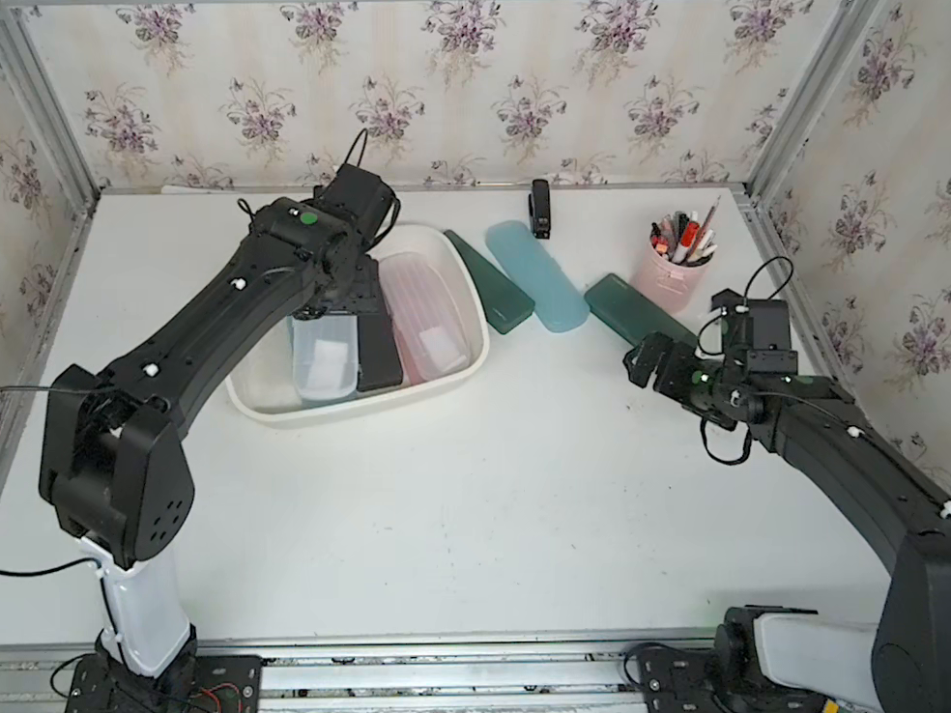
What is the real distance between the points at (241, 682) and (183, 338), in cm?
45.8
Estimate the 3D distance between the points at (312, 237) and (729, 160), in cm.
93.7
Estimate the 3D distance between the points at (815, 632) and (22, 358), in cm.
103.8
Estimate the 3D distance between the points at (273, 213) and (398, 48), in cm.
54.3
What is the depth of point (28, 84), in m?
1.053
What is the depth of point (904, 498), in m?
0.490
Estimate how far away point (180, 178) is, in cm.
124.3
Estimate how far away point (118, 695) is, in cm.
68.4
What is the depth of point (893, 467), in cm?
52.1
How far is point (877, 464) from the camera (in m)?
0.525
